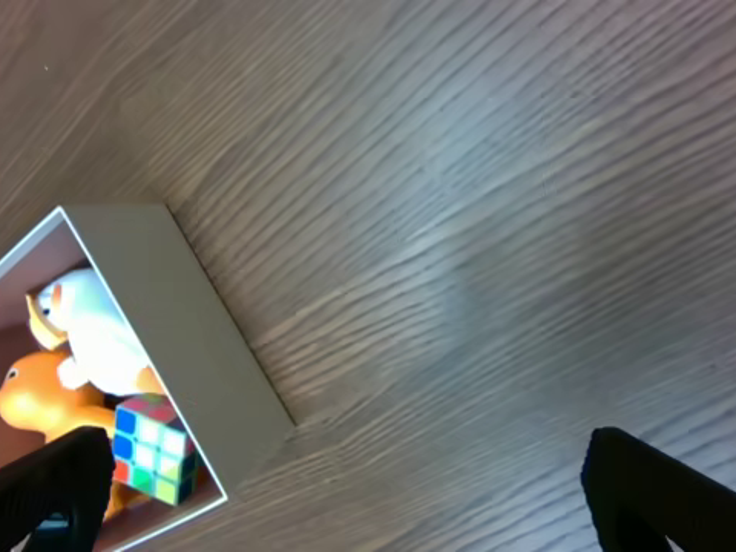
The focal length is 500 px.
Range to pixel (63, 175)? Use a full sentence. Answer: Pixel (63, 175) appears at a camera distance of 0.381 metres.
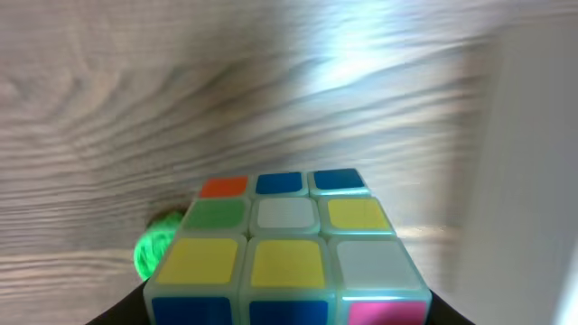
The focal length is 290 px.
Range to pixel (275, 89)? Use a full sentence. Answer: Pixel (275, 89) appears at a camera distance of 0.180 metres.
